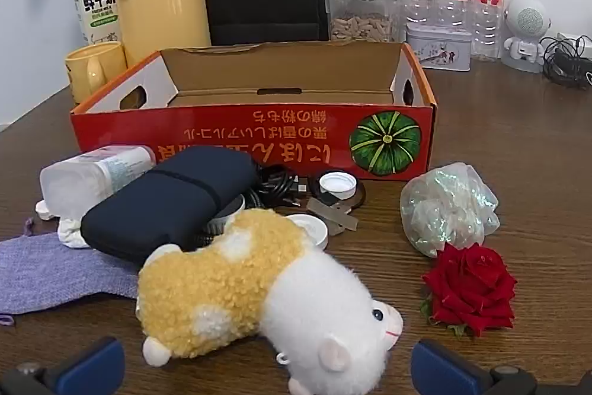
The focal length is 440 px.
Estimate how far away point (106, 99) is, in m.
0.437
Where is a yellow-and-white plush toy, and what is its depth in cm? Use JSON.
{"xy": [260, 279], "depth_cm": 22.0}
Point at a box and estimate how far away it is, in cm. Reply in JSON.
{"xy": [313, 107], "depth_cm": 33.8}
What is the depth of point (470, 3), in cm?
61.9
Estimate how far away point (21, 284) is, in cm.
29.1
